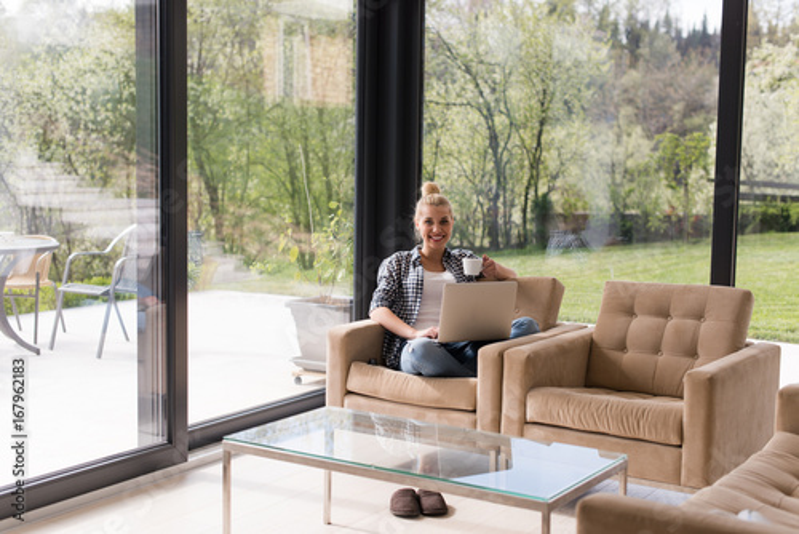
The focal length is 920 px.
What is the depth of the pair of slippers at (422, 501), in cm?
344.9
